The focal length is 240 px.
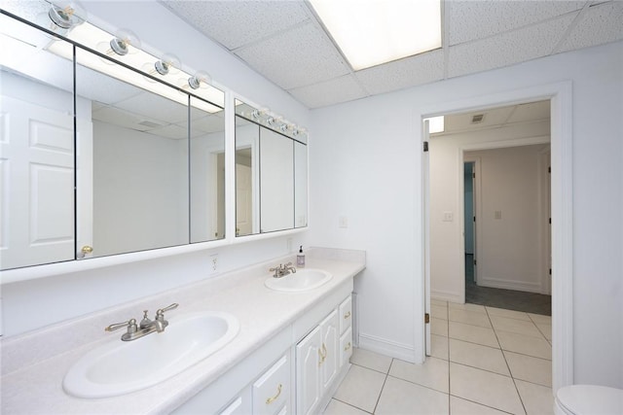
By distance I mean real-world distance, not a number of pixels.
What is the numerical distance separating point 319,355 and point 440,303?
2481mm

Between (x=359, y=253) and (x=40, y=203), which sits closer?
(x=40, y=203)

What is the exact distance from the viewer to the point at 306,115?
2408 millimetres

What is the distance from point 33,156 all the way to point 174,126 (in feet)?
1.80

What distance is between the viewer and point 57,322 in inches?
34.9

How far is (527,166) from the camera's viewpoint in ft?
11.7

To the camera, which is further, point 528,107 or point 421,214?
point 528,107

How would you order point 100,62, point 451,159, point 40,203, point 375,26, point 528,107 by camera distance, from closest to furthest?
point 40,203, point 100,62, point 375,26, point 528,107, point 451,159

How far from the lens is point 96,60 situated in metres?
0.96

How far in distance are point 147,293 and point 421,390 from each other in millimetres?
1883

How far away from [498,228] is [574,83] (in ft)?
9.05

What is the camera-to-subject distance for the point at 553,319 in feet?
5.40

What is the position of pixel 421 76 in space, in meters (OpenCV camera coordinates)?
(0.84, -1.01, 1.86)

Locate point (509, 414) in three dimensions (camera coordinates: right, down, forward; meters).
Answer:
(1.24, 1.29, 1.51)

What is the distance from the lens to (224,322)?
1.09 metres

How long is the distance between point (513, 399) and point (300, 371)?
59.8 inches

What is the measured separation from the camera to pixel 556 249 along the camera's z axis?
5.34 ft

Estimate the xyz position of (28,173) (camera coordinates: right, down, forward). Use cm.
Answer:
(-92, -11, 78)

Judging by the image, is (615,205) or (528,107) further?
(528,107)

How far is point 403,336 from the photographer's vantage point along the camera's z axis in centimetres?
208

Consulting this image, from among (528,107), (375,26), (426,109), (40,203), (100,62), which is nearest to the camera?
(40,203)

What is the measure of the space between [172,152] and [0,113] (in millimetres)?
544

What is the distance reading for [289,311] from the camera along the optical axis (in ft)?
3.91
